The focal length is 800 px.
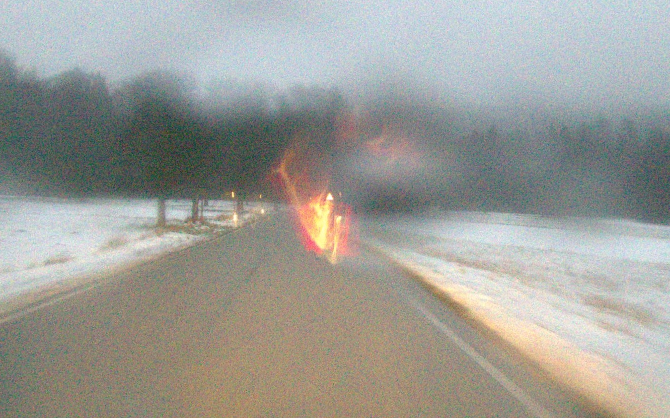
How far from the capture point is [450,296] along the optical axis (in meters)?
13.5

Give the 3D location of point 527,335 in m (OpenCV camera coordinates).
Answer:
(2.24, 1.41, 9.39)

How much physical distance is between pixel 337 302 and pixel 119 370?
220 inches

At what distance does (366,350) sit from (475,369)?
1338mm

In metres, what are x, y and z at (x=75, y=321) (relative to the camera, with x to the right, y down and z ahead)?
(-3.43, 1.42, 10.59)

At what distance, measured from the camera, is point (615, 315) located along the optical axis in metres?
14.4

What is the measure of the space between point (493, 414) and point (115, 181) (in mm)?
37973

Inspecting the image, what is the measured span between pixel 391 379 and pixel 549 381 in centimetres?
146

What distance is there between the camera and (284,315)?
11.2 metres

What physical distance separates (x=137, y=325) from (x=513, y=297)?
7.72 m

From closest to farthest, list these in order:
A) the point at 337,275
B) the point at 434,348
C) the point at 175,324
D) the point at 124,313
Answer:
the point at 434,348
the point at 175,324
the point at 124,313
the point at 337,275

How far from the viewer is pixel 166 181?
4265 cm

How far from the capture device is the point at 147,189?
42434 millimetres

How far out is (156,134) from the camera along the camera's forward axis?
40.4 m

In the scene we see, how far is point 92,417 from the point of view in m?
6.01

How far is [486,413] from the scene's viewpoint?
6114 millimetres

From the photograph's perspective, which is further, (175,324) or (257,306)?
(257,306)

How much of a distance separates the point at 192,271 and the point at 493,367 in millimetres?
11680

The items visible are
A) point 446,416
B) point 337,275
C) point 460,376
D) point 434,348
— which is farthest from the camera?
point 337,275

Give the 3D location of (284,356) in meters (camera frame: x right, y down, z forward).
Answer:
(-0.52, 1.46, 8.33)

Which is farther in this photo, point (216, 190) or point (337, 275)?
point (216, 190)

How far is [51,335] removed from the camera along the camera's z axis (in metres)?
9.50

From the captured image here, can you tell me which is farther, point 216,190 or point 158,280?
point 216,190
